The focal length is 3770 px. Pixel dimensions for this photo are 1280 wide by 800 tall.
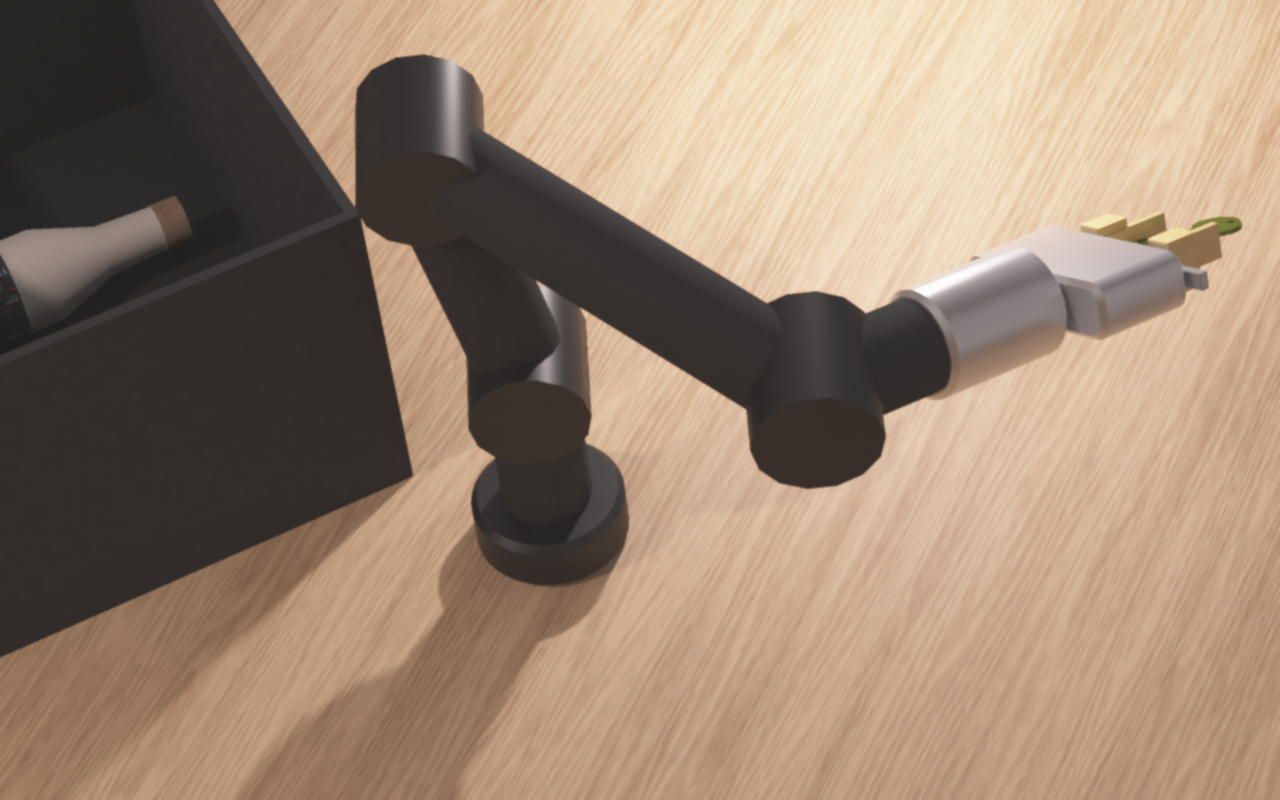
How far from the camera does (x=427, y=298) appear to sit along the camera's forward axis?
2345mm

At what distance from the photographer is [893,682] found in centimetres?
210.9

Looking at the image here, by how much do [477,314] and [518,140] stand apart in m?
0.418

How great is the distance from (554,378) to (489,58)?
1.572ft

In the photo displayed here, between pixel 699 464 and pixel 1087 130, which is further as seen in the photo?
pixel 1087 130

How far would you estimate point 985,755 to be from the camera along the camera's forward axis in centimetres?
206.9

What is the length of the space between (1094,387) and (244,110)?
0.531 m

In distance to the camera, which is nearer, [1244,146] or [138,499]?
[138,499]

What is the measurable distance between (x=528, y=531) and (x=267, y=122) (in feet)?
0.923

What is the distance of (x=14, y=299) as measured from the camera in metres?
2.308

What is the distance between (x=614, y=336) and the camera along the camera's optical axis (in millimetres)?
2308

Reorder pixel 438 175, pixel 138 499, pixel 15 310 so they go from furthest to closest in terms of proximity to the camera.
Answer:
pixel 15 310, pixel 138 499, pixel 438 175

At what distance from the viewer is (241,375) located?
6.963 feet

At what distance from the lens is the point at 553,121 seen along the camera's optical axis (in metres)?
2.443

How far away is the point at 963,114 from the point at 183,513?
58.3 cm

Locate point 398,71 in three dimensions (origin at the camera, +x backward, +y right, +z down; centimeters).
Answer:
(-197.1, -12.6, -17.2)

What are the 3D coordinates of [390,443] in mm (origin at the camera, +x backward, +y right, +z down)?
(-2217, -147, 26)

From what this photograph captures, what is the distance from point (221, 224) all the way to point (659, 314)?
56.4 centimetres

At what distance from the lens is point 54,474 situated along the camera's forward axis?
2104 mm

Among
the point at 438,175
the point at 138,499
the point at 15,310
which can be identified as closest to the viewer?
the point at 438,175

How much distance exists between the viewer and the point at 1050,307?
1.963 meters

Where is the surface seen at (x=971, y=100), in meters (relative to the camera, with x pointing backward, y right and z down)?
(-2.421, 0.213, -0.192)

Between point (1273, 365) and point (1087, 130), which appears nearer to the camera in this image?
point (1273, 365)
